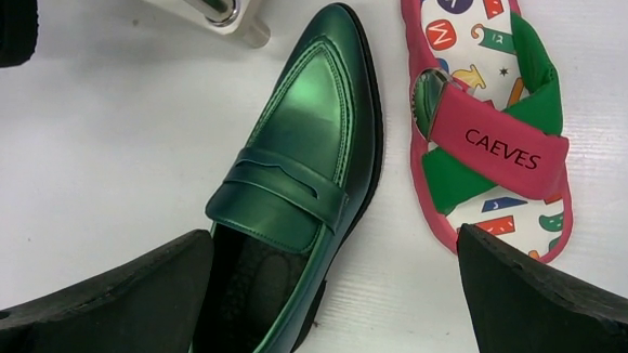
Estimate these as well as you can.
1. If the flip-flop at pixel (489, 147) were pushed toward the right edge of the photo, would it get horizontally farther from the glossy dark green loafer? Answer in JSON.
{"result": "yes"}
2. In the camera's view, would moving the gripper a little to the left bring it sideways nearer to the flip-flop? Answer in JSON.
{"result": "no"}
